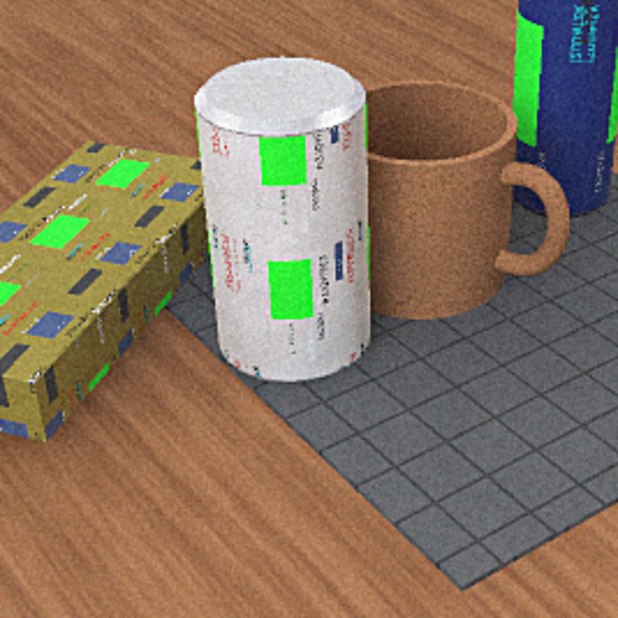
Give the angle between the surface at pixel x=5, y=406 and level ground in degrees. 90
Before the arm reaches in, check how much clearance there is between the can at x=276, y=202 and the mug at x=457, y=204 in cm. 0.5
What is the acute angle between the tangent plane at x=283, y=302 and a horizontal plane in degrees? 90
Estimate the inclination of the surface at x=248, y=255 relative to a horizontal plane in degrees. 90
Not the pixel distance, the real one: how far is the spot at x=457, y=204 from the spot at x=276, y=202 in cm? 9.3
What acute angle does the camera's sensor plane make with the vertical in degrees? 34
